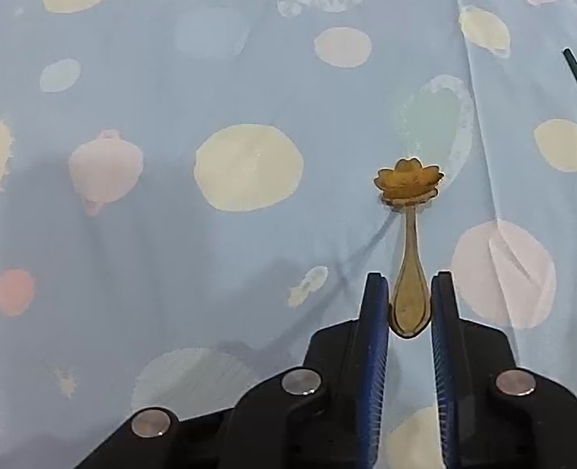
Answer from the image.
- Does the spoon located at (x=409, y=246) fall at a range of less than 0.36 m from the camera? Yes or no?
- yes
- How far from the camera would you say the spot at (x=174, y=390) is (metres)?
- It's 0.165 m away.
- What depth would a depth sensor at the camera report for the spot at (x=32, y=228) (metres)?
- Looks like 0.192 m.
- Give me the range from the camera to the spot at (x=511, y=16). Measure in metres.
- 0.264 m or so.
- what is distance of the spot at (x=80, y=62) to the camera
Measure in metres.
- Maybe 0.237 m.
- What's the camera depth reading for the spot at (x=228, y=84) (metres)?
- Its depth is about 0.231 m.
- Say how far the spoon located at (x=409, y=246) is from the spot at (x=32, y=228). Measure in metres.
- My estimate is 0.158 m.
